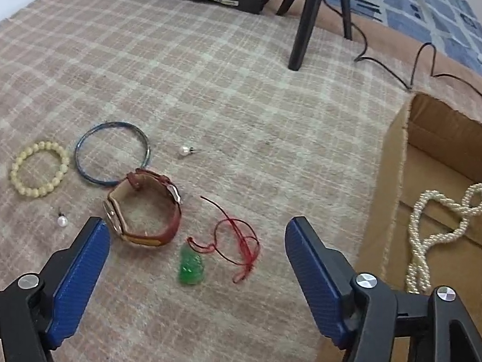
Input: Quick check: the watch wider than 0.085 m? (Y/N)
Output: N.
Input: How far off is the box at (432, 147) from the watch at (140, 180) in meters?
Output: Roughly 0.289 m.
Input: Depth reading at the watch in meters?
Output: Roughly 0.231 m.
